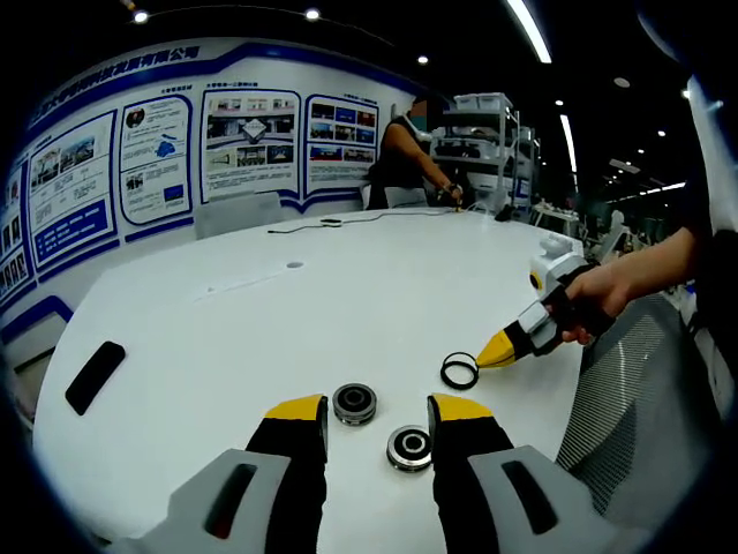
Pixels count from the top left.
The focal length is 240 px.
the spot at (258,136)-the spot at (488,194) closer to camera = The spot at (258,136)
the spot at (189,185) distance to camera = 5 feet
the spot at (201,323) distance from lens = 1 foot
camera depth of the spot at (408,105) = 9 feet
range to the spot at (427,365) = 1 foot
